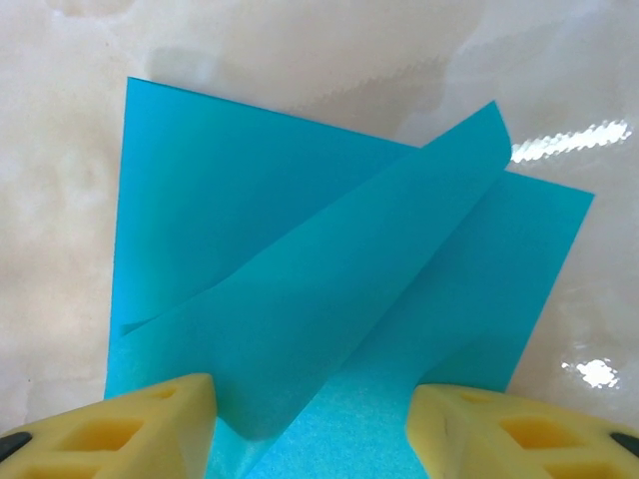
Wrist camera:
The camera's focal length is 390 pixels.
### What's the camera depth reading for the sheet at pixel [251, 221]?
approximately 82 mm

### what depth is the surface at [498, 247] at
approximately 72 mm

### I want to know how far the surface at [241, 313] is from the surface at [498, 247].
approximately 55 mm

